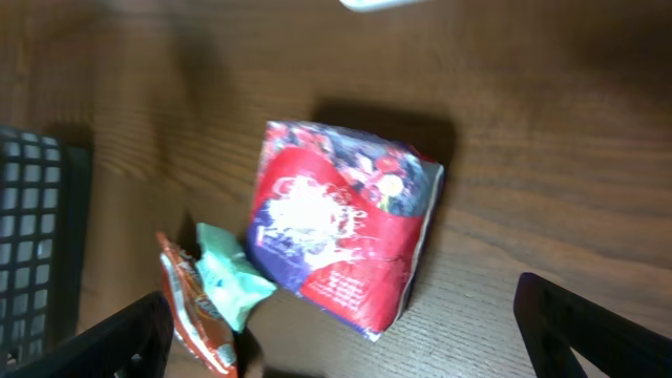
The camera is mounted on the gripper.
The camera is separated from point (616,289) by 7.5 inches.
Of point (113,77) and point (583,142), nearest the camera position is point (583,142).
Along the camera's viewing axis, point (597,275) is 7.6 inches out.
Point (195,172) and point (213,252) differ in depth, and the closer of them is point (213,252).
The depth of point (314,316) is 11.6 inches.
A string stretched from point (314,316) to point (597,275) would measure 8.1 inches.
